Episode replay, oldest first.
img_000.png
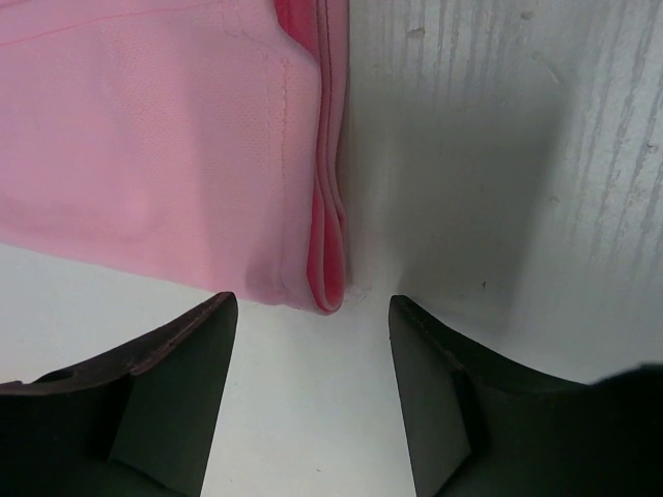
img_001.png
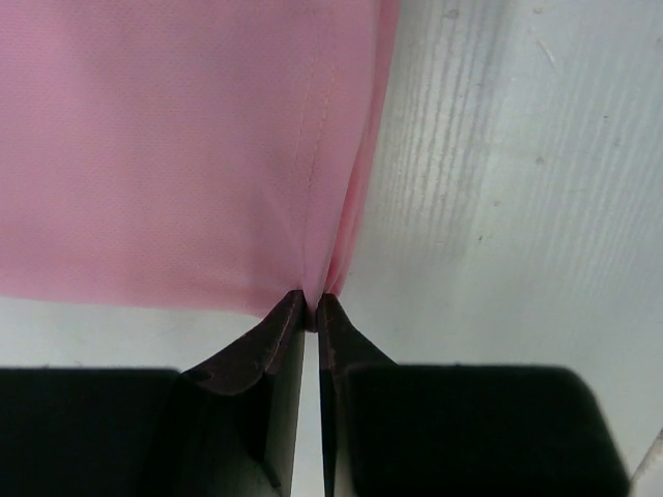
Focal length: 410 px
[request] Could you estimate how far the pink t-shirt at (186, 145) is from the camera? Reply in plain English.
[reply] That's 14.2 cm.
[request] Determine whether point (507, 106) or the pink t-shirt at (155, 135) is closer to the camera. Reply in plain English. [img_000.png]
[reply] Point (507, 106), I think.
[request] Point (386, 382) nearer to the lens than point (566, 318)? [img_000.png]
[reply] no
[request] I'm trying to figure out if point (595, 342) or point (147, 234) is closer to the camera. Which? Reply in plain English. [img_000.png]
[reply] Point (595, 342).
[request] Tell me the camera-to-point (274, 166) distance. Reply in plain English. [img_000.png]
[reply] Looks like 14.4 cm.
